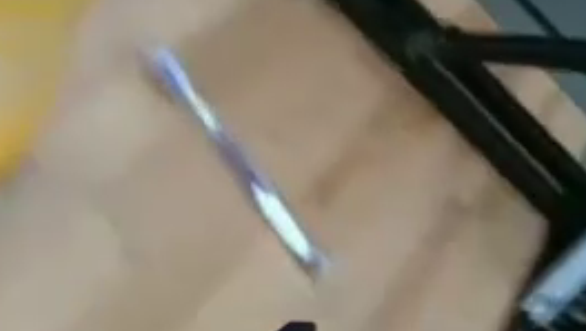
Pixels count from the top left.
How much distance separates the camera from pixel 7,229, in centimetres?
40.7 cm

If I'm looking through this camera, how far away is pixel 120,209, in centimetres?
44.6 cm

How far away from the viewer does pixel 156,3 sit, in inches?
21.4 in

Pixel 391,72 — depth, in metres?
0.639 m

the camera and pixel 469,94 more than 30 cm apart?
Yep

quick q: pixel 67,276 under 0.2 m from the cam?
Nope

